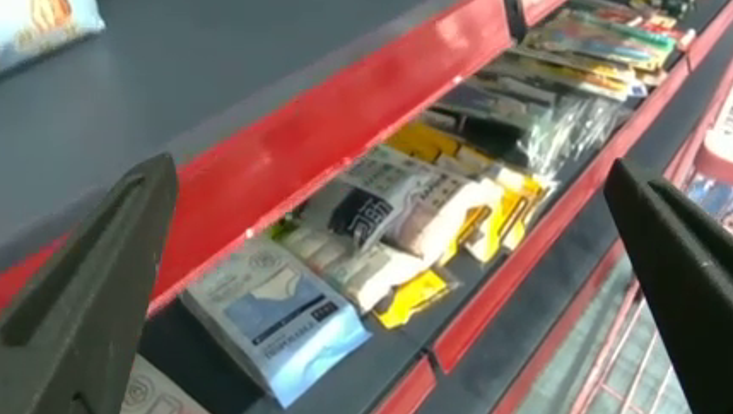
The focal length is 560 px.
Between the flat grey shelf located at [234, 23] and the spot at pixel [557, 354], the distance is 99.2cm.
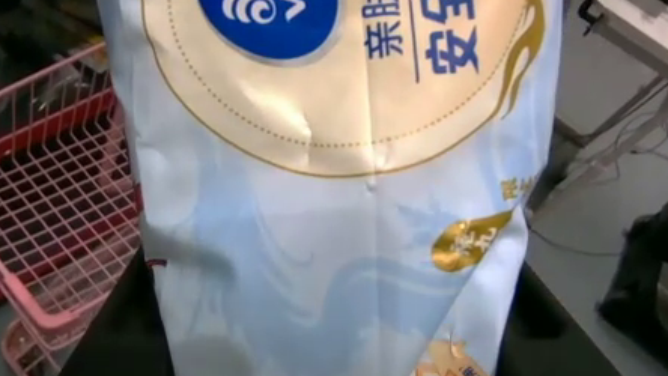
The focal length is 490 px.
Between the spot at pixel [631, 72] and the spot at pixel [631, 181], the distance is 78.7cm.
